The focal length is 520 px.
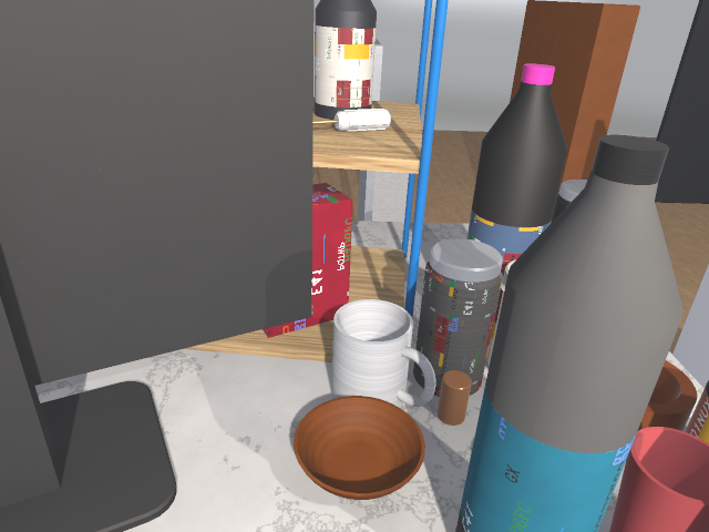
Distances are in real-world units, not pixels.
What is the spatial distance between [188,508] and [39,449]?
120 millimetres

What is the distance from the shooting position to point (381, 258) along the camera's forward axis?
794 mm

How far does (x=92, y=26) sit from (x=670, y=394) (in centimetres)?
58.0

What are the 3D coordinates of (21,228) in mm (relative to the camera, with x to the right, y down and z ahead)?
(-220, -25, 347)

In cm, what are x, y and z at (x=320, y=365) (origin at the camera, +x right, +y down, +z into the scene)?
(-3.7, 11.0, 58.2)

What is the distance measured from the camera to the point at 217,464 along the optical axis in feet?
1.493

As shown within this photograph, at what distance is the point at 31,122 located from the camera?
324mm

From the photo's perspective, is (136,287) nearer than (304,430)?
Yes

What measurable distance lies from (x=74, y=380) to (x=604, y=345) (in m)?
0.509

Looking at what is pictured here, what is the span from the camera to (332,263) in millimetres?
602

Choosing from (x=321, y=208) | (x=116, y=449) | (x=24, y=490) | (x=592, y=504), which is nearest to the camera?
(x=592, y=504)

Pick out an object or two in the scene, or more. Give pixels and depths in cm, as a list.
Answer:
- bowl (359, 447): 47.4 cm
- jar (459, 309): 48.6 cm
- cylinder (453, 397): 49.2 cm
- screwdriver (360, 120): 55.0 cm

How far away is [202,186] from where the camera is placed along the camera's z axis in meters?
0.393

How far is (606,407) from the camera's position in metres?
0.266

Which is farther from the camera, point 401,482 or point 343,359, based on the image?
point 343,359

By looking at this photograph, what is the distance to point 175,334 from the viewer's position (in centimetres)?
43.5

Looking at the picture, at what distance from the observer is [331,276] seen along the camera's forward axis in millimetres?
609

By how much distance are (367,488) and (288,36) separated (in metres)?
0.359
